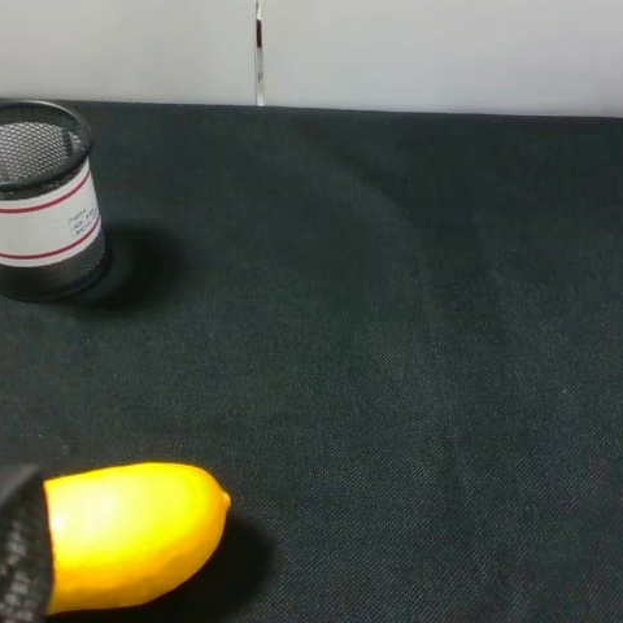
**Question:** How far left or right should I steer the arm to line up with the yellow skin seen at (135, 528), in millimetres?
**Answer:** 82 to the left

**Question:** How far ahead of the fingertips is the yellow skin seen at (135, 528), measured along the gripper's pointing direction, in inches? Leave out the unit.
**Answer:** 7.2

